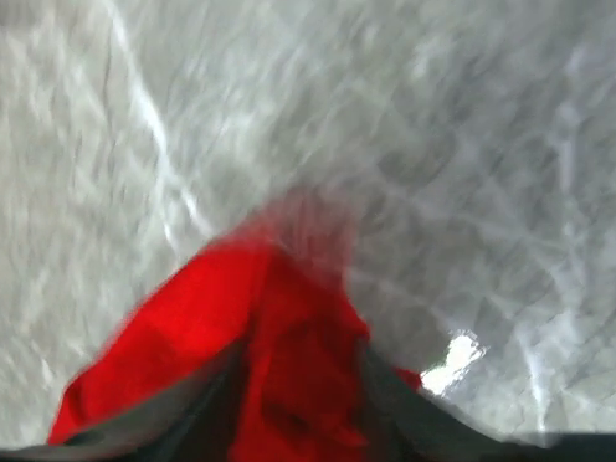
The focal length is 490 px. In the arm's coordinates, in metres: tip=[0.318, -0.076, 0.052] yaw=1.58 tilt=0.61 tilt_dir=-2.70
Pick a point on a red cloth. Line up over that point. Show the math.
Red cloth: pixel (275, 301)
Where the gripper would land: (330, 312)
Offset right in the image ≈ -0.020 m
Offset up in the image ≈ 0.003 m
Image right, in the arm's axes = (cos(yaw), sin(yaw)) = (cos(1.58), sin(1.58)) = (-0.009, 1.000)
Image up, in the arm's axes = (-sin(yaw), cos(yaw)) = (-1.000, -0.009)
Move = offset right · image right + offset up · image up = -0.020 · (-0.009, 1.000) + 0.003 · (-1.000, -0.009) = (-0.003, -0.020) m
Goal = tip + move = (0.318, -0.076) + (-0.003, -0.020) = (0.315, -0.096) m
Length of the move = √((-0.003)² + (-0.020)²) = 0.02022 m
Lined up already (within 0.02 m)? 0.02022 ≥ 0.02, so no
